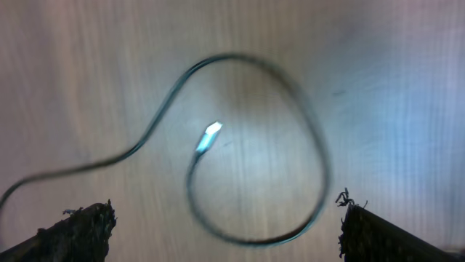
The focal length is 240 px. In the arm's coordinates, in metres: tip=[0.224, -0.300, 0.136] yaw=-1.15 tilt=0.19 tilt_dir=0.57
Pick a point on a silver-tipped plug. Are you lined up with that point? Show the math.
Silver-tipped plug: at (212, 130)
Where the gripper would land: (235, 131)
Gap right in the image ≈ -0.022 m
Gap up in the image ≈ 0.000 m
Image right, in the arm's axes = (cos(yaw), sin(yaw)) = (cos(-1.15), sin(-1.15)) = (0.408, -0.913)
Image up, in the arm's axes = (-sin(yaw), cos(yaw)) = (0.913, 0.408)
Move = gap right × image right + gap up × image up = -0.022 × (0.408, -0.913) + 0.000 × (0.913, 0.408) = (-0.009, 0.020) m
Target = tip + move = (0.224, -0.300) + (-0.009, 0.020) = (0.215, -0.280) m
Length of the move = √((-0.009)² + 0.020²) = 0.022 m
Lined up (within 0.02 m)? 0.022 ≥ 0.02, so no
